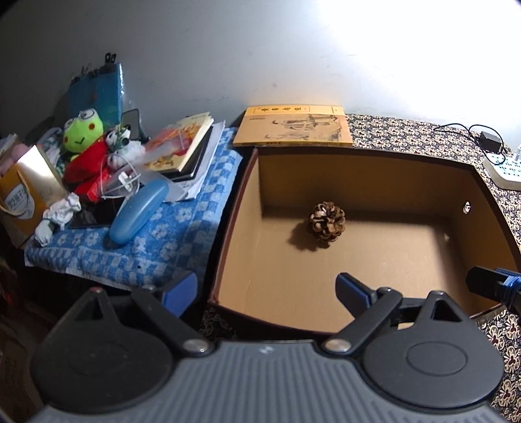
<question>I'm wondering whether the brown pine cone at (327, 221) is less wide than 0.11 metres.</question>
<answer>yep</answer>
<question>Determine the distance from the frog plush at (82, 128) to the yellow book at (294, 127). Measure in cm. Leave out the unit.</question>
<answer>54.6</answer>
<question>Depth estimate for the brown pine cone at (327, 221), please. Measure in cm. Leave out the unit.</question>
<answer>29.9</answer>
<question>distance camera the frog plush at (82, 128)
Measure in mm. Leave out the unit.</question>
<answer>464</answer>
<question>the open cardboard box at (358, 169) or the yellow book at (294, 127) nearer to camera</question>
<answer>open cardboard box</answer>
